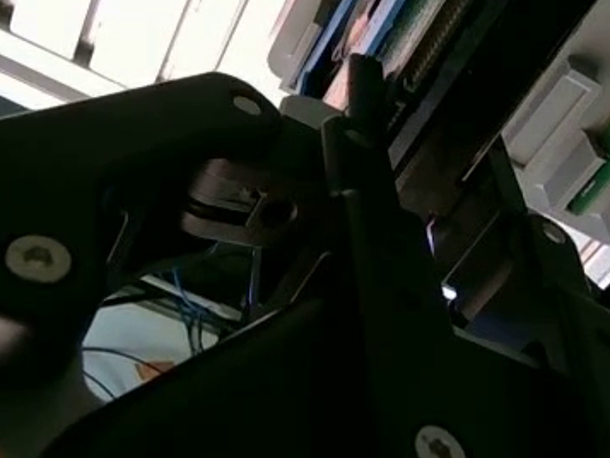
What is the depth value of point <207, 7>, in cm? 30.9 centimetres
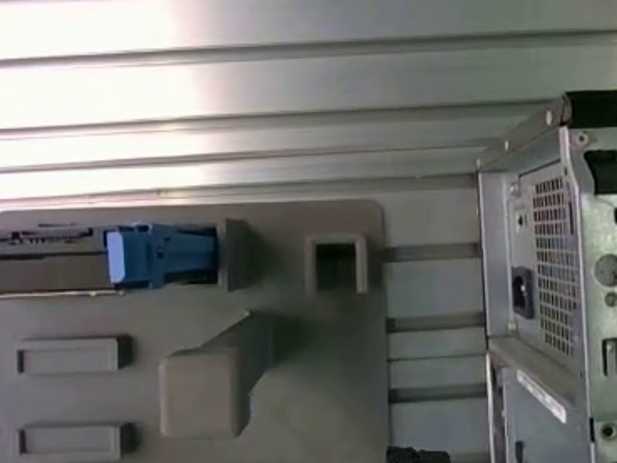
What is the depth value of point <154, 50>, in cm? 38.7 centimetres
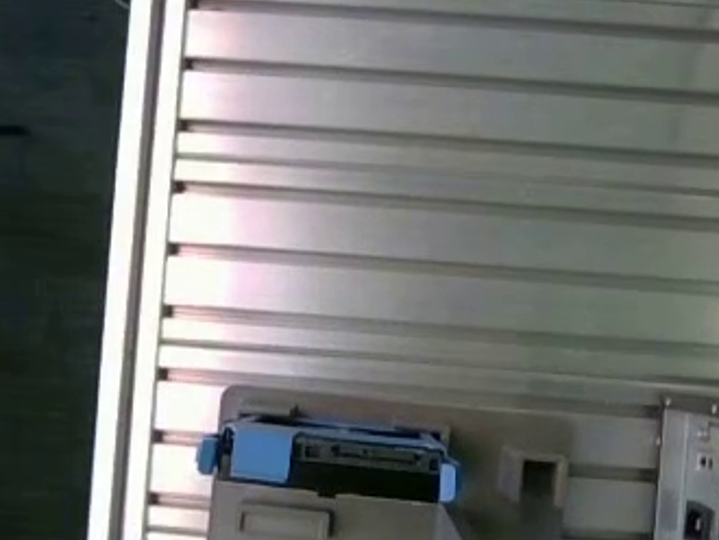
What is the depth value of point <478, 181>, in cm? 55.2 centimetres
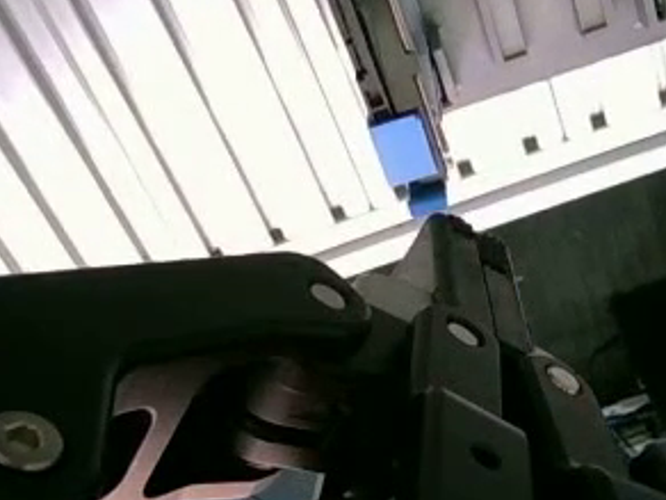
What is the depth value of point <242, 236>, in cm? 55.6 centimetres
